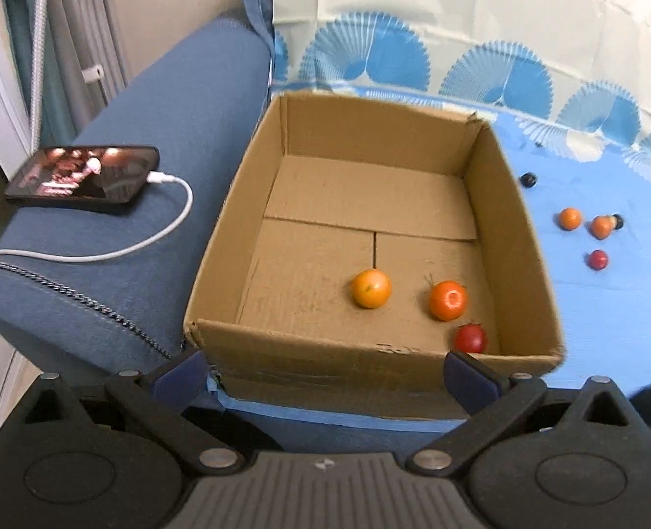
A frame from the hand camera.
I'd like the distance from the camera to the phone at (85, 179). Use a full sentence. The camera sees the phone at (85, 179) at a depth of 258 millimeters.
How far from the phone at (85, 179) is the spot at (600, 381)? Use a full sentence. Between the spot at (600, 381) and the phone at (85, 179), the distance is 354 millimeters.
The spot at (590, 49) or the spot at (223, 87): which one is farther away from the camera? Use a full sentence. Of the spot at (590, 49) and the spot at (223, 87), the one with the larger depth is the spot at (590, 49).
